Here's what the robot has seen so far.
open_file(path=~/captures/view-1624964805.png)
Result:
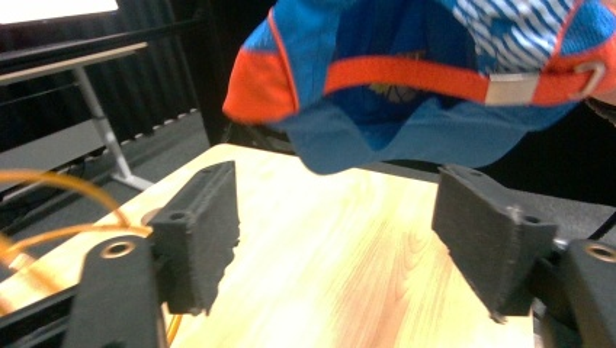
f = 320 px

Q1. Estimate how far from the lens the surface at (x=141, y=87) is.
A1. About 2169 mm

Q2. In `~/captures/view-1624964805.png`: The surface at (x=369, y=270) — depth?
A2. About 382 mm

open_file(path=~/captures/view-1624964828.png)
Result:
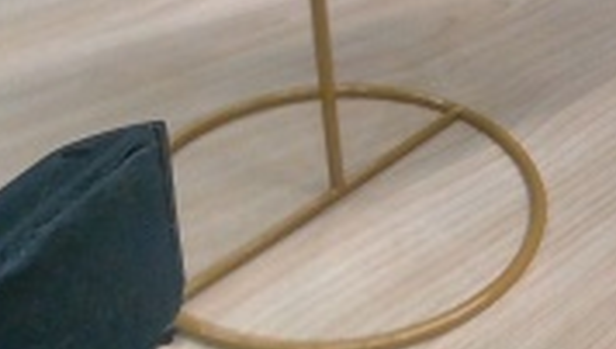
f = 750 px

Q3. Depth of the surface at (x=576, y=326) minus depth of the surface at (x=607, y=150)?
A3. About -75 mm

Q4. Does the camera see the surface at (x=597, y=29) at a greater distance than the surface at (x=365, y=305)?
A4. Yep

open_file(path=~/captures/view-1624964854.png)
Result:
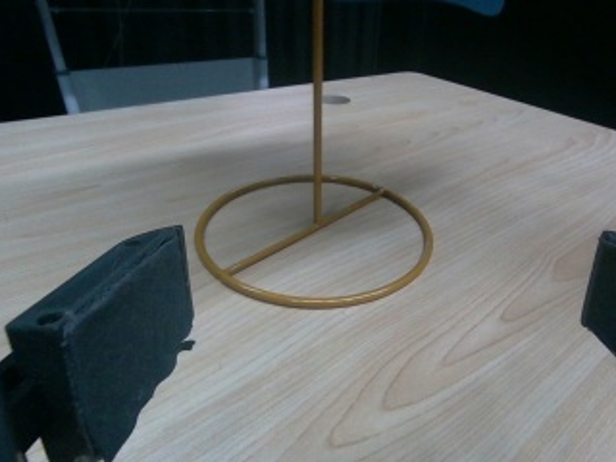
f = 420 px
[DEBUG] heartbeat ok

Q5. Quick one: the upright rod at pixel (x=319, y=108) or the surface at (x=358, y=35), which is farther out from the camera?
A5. The surface at (x=358, y=35)

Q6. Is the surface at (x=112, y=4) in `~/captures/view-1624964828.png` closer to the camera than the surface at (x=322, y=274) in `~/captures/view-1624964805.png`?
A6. Nope

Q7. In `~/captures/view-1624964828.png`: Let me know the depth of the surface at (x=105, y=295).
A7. About 80 mm

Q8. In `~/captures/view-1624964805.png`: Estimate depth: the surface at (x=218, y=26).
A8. About 1323 mm

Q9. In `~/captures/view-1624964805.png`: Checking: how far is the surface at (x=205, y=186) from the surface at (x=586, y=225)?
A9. About 1520 mm

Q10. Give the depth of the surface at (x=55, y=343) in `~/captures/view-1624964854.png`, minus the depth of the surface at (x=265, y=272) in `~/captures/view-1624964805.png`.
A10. -337 mm

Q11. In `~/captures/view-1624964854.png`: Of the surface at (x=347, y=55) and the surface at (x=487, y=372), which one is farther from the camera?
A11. The surface at (x=347, y=55)

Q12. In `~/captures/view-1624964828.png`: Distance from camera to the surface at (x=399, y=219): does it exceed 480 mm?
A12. Nope

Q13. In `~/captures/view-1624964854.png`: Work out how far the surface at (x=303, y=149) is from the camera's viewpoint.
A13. About 420 mm

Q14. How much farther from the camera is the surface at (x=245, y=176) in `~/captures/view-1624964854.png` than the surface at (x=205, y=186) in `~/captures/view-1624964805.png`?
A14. 279 mm

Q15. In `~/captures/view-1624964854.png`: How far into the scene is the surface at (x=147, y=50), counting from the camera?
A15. About 1800 mm

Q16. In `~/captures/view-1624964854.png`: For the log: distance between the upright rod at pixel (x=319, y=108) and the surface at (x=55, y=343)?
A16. About 210 mm

